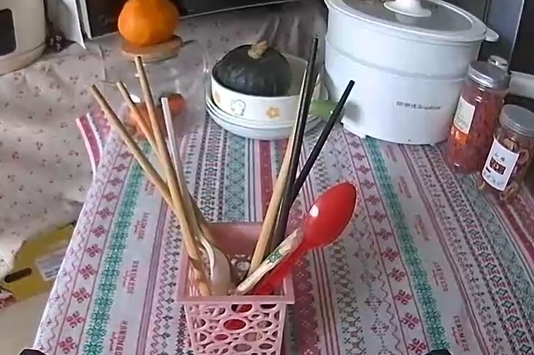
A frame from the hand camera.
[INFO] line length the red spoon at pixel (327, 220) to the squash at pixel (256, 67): 35.6 centimetres
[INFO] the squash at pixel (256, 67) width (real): 10.1 centimetres
